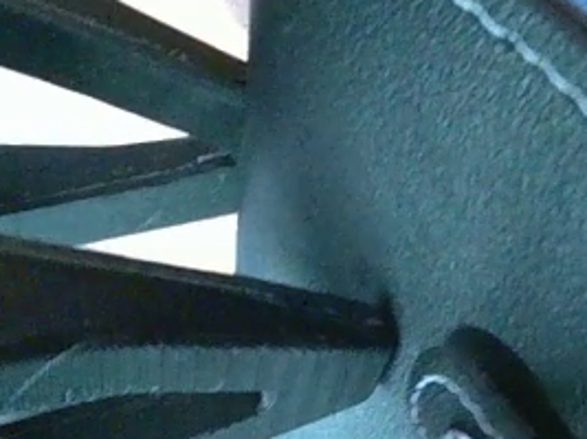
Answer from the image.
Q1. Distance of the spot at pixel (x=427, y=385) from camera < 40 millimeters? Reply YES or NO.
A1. NO.

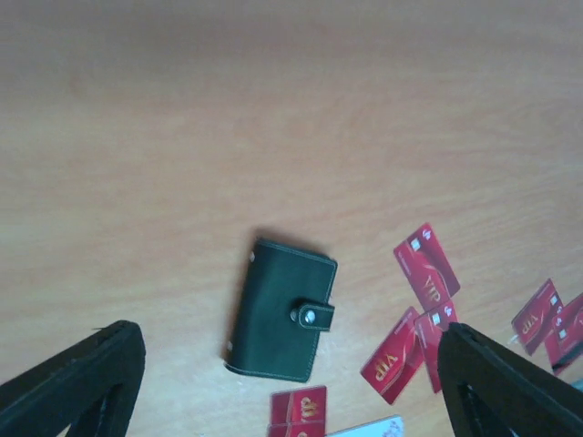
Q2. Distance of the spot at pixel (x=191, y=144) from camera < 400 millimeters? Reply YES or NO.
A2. YES.

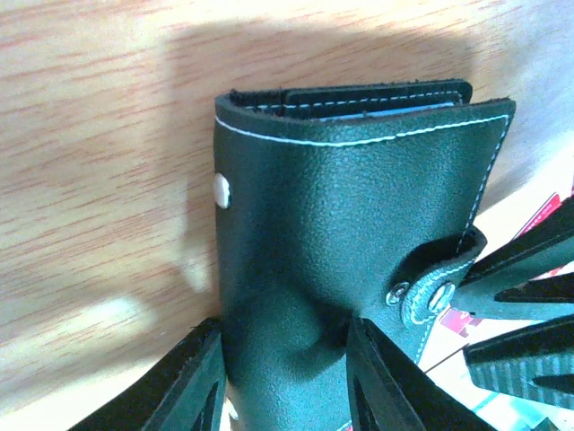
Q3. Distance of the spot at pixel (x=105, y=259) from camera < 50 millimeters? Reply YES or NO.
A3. NO.

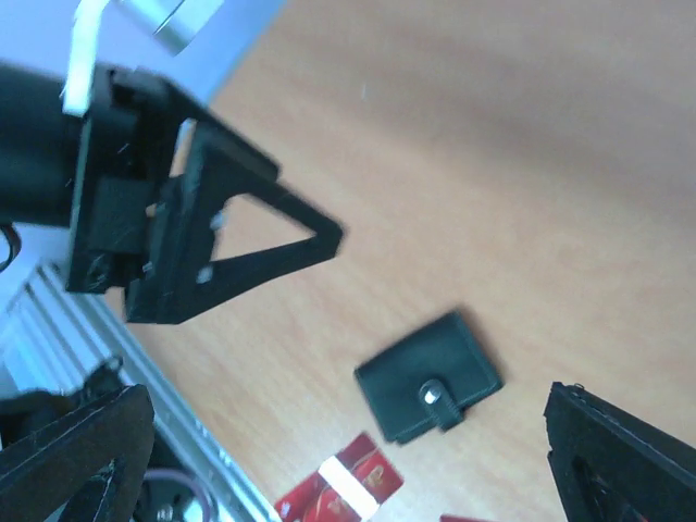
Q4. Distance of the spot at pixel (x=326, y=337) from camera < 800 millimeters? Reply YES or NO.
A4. YES.

